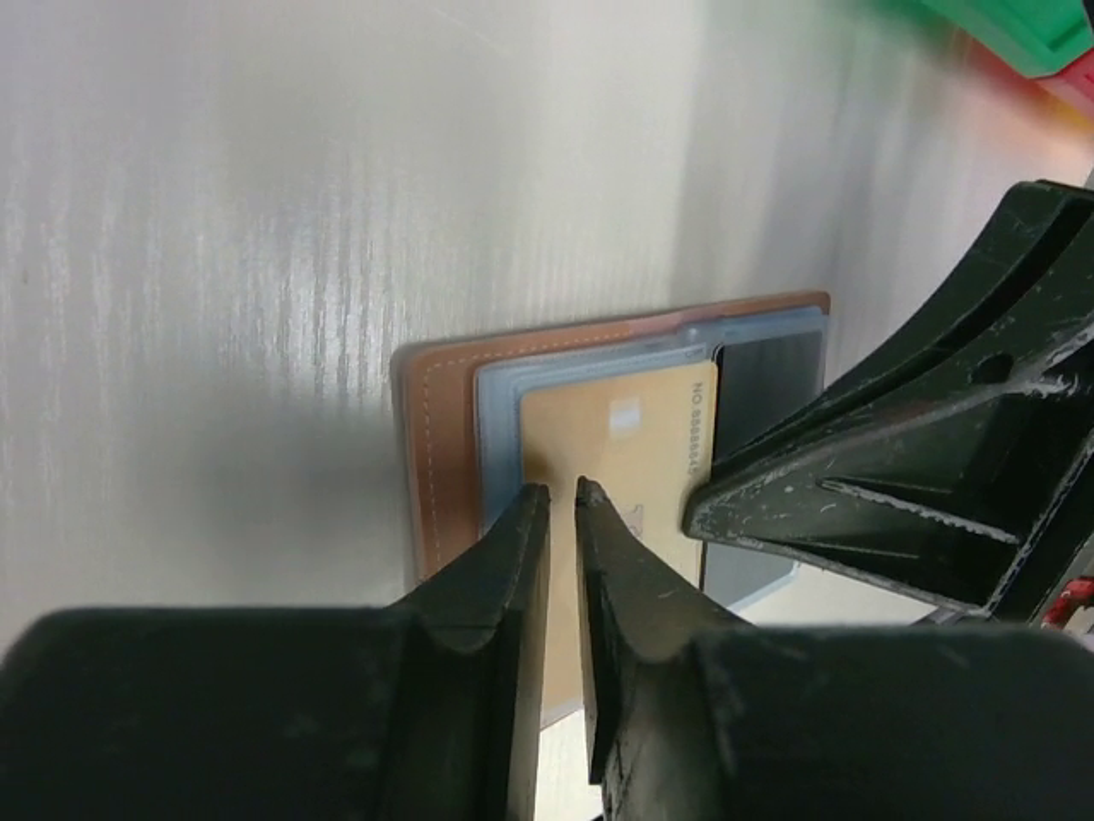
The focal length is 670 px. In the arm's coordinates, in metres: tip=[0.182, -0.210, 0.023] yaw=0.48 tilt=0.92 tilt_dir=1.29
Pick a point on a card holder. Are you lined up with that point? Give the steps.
Card holder: at (429, 445)
Where the gripper would land if lowered straight down: (524, 482)
Offset right in the image ≈ -0.026 m
Offset up in the image ≈ 0.016 m
Image right, in the arm's axes = (cos(yaw), sin(yaw)) = (cos(0.48), sin(0.48)) = (0.887, 0.462)
Image up, in the arm's axes = (-sin(yaw), cos(yaw)) = (-0.462, 0.887)
Move = offset right × image right + offset up × image up = -0.026 × (0.887, 0.462) + 0.016 × (-0.462, 0.887) = (-0.030, 0.002) m
Target = tip + move = (0.182, -0.210) + (-0.030, 0.002) = (0.152, -0.208) m
Distance to move = √((-0.030)² + 0.002²) = 0.030 m
Lined up (within 0.02 m)? 0.030 ≥ 0.02, so no
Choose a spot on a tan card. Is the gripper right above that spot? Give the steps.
Tan card: at (624, 452)
Where the gripper would land if lowered straight down: (524, 482)
Offset right in the image ≈ 0.025 m
Offset up in the image ≈ 0.005 m
Image right, in the arm's axes = (cos(yaw), sin(yaw)) = (cos(0.48), sin(0.48)) = (0.887, 0.462)
Image up, in the arm's axes = (-sin(yaw), cos(yaw)) = (-0.462, 0.887)
Move = offset right × image right + offset up × image up = 0.025 × (0.887, 0.462) + 0.005 × (-0.462, 0.887) = (0.020, 0.016) m
Target = tip + move = (0.182, -0.210) + (0.020, 0.016) = (0.202, -0.194) m
Distance to move = √(0.020² + 0.016²) = 0.026 m
Lined up (within 0.02 m)? 0.026 ≥ 0.02, so no
